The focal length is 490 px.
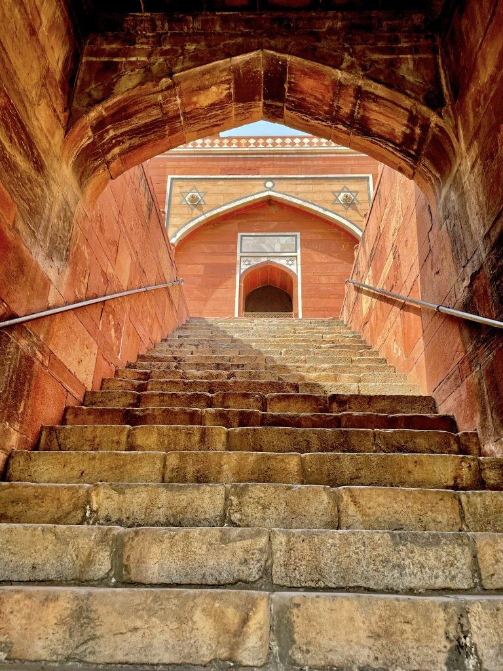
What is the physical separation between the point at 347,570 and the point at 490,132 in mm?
2439

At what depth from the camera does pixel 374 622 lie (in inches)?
55.3

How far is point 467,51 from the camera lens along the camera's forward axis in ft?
9.98

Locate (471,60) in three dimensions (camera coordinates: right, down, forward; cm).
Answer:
(133, -166, 299)

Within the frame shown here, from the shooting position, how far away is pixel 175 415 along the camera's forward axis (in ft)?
9.70

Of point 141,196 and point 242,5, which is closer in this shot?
point 242,5

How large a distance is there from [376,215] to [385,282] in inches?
41.4

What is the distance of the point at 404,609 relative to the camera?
1429 millimetres

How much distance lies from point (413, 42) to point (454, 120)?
0.77m

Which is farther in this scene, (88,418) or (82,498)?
(88,418)

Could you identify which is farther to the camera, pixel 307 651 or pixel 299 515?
pixel 299 515

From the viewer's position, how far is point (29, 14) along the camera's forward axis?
278 centimetres

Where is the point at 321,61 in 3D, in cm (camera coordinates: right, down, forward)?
(50, -194, 351)

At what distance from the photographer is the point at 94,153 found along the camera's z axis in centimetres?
347

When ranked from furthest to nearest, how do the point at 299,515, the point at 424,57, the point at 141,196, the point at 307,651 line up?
1. the point at 141,196
2. the point at 424,57
3. the point at 299,515
4. the point at 307,651

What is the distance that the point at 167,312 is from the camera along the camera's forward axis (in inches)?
247

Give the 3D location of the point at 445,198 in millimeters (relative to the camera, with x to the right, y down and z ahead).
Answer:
(1338, -941, 3408)

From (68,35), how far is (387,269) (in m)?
3.37

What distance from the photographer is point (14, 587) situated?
1.52 metres

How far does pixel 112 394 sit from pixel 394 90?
112 inches

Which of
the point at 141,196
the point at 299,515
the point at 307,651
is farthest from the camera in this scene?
the point at 141,196

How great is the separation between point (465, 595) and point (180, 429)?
5.05 ft

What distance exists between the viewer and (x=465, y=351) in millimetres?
2895
